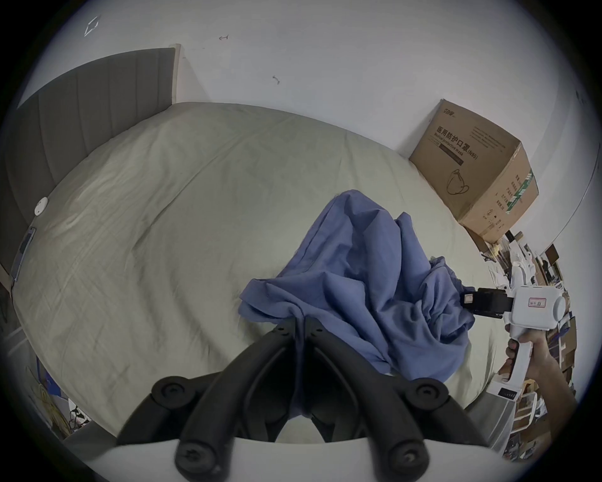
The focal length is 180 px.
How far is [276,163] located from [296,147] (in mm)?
142

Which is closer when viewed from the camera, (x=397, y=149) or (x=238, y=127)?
(x=238, y=127)

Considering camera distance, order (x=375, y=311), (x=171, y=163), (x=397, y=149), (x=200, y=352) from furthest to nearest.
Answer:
(x=397, y=149) → (x=171, y=163) → (x=375, y=311) → (x=200, y=352)

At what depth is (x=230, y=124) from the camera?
1.657 feet

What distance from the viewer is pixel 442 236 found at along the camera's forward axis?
0.43 metres

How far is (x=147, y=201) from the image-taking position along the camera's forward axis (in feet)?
0.74

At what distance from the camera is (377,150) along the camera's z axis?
766 millimetres

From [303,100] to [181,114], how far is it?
612mm

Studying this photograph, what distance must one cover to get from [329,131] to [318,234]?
65.9 centimetres

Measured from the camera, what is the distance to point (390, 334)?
0.604 feet

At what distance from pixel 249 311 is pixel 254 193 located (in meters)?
0.21

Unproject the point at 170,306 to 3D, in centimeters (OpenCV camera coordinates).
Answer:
(-14.5, 7.2, 15.7)

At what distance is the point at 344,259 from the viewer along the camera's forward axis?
25.7cm

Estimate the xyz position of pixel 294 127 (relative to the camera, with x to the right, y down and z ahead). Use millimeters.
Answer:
(-27, -445, 618)

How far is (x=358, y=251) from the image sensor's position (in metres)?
0.27

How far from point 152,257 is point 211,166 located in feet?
0.75

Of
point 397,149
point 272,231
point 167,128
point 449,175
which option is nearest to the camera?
point 272,231

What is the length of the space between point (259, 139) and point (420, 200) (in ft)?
1.87

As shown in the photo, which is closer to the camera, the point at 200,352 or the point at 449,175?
the point at 200,352

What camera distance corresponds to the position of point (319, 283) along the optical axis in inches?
7.76

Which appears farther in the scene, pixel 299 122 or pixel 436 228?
pixel 299 122

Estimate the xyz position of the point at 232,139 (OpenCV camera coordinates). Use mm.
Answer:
(-190, -280, 424)

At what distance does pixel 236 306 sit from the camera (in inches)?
7.20
